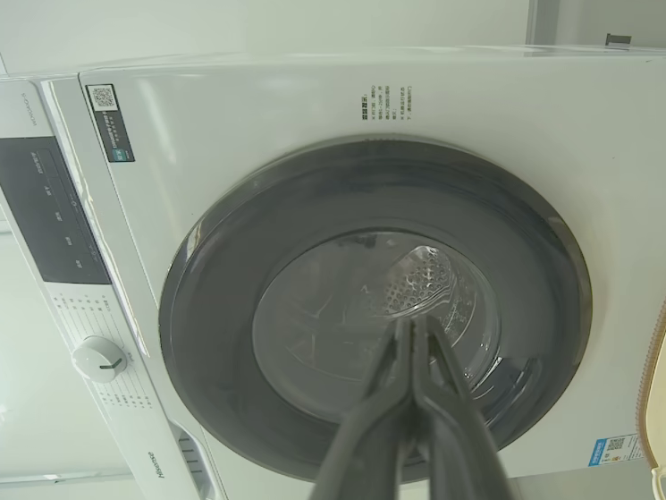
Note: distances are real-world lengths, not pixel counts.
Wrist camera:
[INFO] point (393, 29) distance from point (96, 215): 73 centimetres
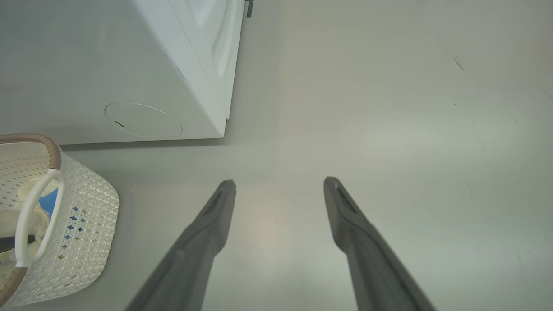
[INFO] point (473, 23) distance from point (80, 123): 80 centimetres
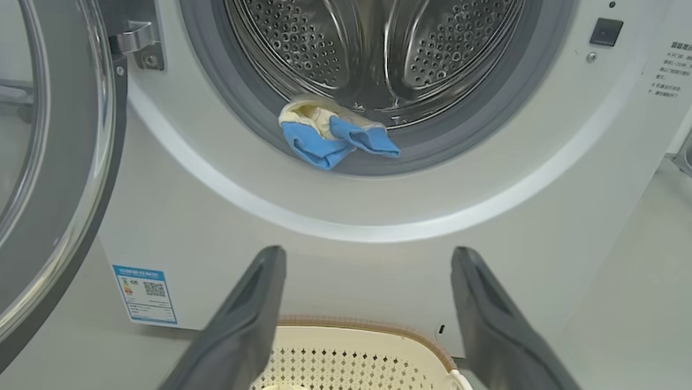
[INFO] point (690, 72) distance from point (621, 132): 7 centimetres
